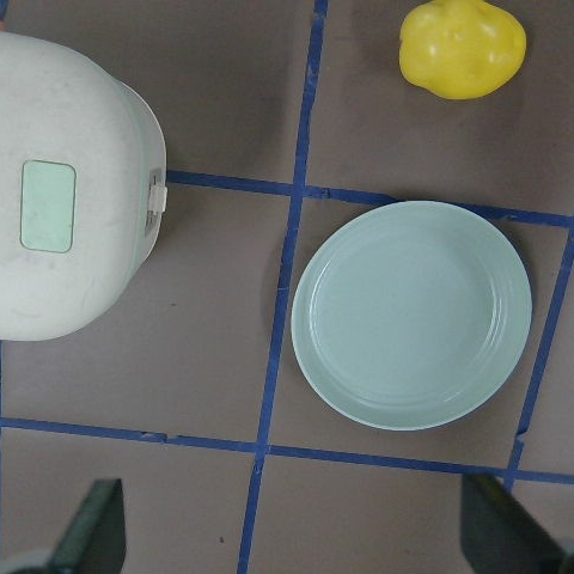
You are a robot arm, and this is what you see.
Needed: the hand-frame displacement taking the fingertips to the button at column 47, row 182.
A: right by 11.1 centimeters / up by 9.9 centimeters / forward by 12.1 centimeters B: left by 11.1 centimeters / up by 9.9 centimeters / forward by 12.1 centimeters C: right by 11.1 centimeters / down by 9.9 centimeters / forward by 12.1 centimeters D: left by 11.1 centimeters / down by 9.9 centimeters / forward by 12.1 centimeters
B

